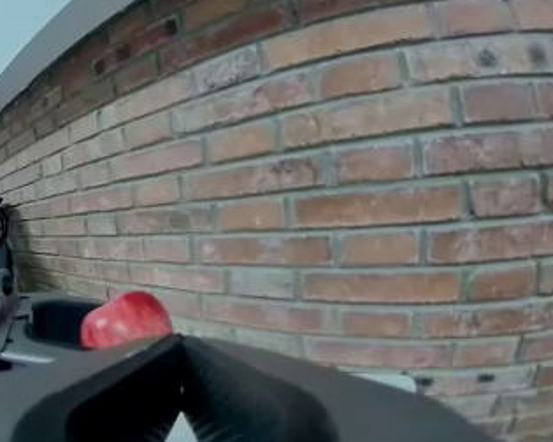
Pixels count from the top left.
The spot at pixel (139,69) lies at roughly 40.0 centimeters from the camera.
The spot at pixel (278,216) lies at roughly 40.7 centimeters from the camera.
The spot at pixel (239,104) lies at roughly 38.0 centimeters from the camera.
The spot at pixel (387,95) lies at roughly 33.3 centimeters from the camera.
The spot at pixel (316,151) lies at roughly 37.3 centimeters from the camera.
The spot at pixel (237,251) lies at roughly 43.8 centimeters from the camera.
